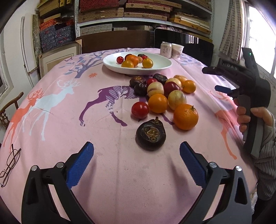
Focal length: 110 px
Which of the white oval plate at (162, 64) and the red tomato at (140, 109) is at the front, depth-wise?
The red tomato.
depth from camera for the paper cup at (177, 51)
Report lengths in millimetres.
471 mm.
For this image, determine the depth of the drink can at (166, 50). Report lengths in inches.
18.6 in.
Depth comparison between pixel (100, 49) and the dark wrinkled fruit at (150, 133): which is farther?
Pixel (100, 49).
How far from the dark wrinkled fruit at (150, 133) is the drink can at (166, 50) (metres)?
0.509 m.
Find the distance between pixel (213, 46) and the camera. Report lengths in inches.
40.3 in.
